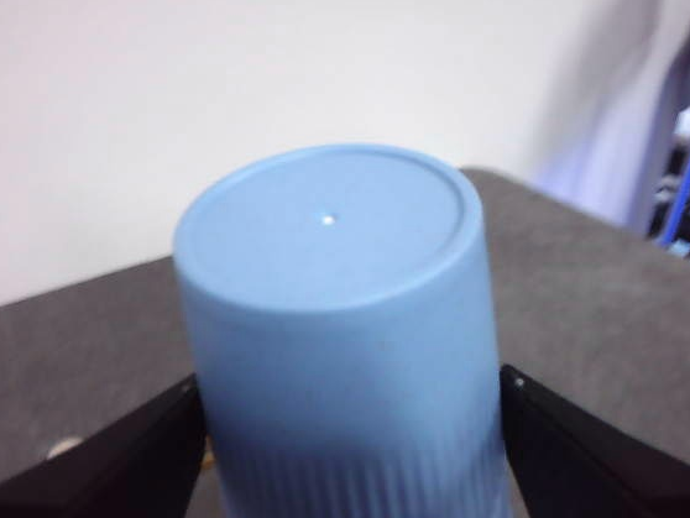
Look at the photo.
(1) Now find how far pixel (45,213) is from pixel (25,394). Answer in cm. Reply in plain English.
Solution: Roughly 19.1 cm in a straight line.
(2) Is the distance from the camera to pixel (25,394) greater than the distance to pixel (45,213)?
Solution: nope
(3) Estimate the real-world distance between pixel (427,382) and pixel (388,125). Answer in cm. Reply in plain English.
Solution: ~73.4 cm
(4) Estimate the real-world distance between pixel (63,231) and pixel (507,119). Answer in cm. Reply in plain English.
Solution: That's roughly 68.0 cm.
